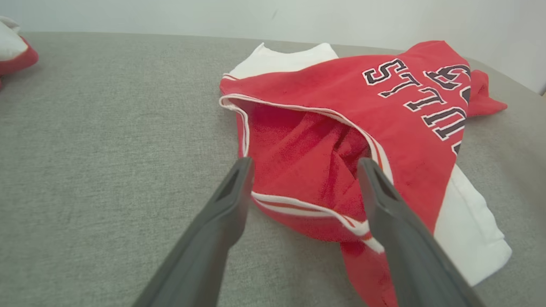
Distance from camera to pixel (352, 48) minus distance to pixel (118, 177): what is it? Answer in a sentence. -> Behind pixel (118, 177), at a greater camera distance, sits pixel (352, 48), by 296 mm.
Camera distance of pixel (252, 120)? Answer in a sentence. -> Relative to the camera, pixel (252, 120) sits at a depth of 230 mm.
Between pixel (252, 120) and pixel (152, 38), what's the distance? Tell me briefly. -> Straight-line distance, pixel (252, 120) to pixel (152, 38): 235 mm.
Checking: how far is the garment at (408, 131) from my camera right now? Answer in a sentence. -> Looking through the camera, the garment at (408, 131) is about 204 mm away.
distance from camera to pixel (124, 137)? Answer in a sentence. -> Pixel (124, 137) sits 209 mm from the camera.
